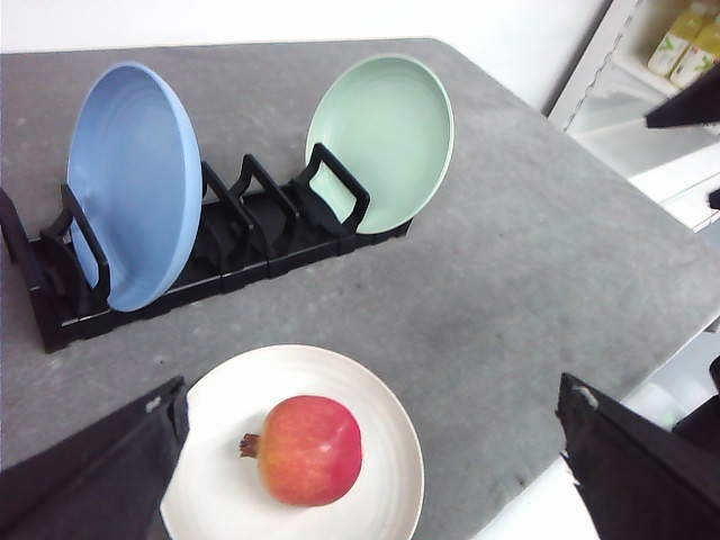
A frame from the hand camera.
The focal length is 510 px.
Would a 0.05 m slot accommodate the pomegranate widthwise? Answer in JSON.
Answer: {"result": false}
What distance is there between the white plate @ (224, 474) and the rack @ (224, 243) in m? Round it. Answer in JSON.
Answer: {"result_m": 0.23}
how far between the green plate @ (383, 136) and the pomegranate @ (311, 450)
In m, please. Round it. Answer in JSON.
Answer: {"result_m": 0.38}
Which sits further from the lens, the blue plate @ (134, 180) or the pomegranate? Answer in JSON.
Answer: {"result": "blue plate"}
